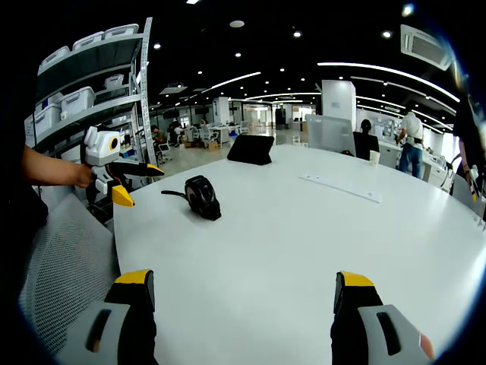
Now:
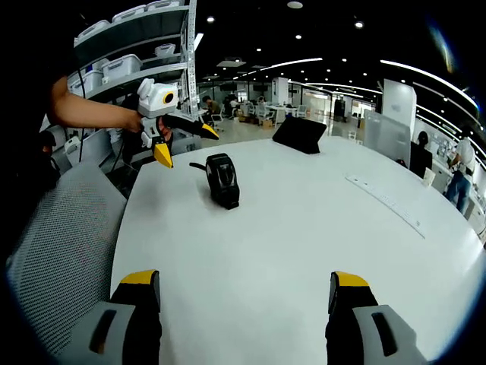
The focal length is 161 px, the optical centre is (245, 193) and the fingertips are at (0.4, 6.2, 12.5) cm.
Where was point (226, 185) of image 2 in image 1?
[209, 200]
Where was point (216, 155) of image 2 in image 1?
[194, 178]
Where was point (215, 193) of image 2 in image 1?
[198, 209]
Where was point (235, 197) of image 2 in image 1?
[218, 209]
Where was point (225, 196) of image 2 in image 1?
[209, 210]
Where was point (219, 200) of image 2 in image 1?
[204, 214]
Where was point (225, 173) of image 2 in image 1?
[207, 191]
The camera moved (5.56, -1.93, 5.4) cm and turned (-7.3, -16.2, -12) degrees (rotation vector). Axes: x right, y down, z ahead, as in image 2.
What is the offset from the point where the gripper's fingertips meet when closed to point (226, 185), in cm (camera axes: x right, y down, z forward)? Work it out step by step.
Match in image 1: (209, 200)
Lens distortion: small
Without the rotation = (209, 200) rotated by (7.3, 16.2, 12) degrees = (256, 177)
Parallax in x = 256 - 226 = 30 px
Pixels from centre = 256 - 245 = 11 px
Depth = (focal length * move right - pixels from centre * move ahead) / parallax = (161 * 5.56 - 11 * 5.4) / 30 = (895.16 - 59.4) / 30 = 835.76 / 30 = 27.9 cm
Right of the camera = (x - centre x) * depth / focal length = (226 - 245) * 27.9 / 161 = -3.3 cm
Down from the camera = (y - centre y) * depth / focal length = (185 - 193) * 27.9 / 161 = -1.4 cm
Offset = (right, down, depth) - fingertips = (-3.3, -1.4, 27.9) - (0.4, 6.2, 12.5) = (-3.7, -7.6, 15.4) cm
Between the fingers? no
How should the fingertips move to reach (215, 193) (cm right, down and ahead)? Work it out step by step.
Match in image 1: (198, 209)
Lens distortion: small
Without the rotation = (198, 209) rotated by (7.3, 16.2, 12) degrees = (244, 183)
Parallax in x = 244 - 215 = 29 px
Pixels from centre = 244 - 245 = -1 px
Depth = (focal length * move right - pixels from centre * move ahead) / parallax = (161 * 5.56 - (-1) * 5.4) / 29 = (895.16 - (-5.4)) / 29 = 900.56 / 29 = 31.1 cm
Right of the camera = (x - centre x) * depth / focal length = (215 - 245) * 31.1 / 161 = -5.8 cm
Down from the camera = (y - centre y) * depth / focal length = (193 - 193) * 31.1 / 161 = 0.0 cm
Offset = (right, down, depth) - fingertips = (-5.8, 0.0, 31.1) - (0.4, 6.2, 12.5) = (-6.2, -6.2, 18.6) cm
Between the fingers? no
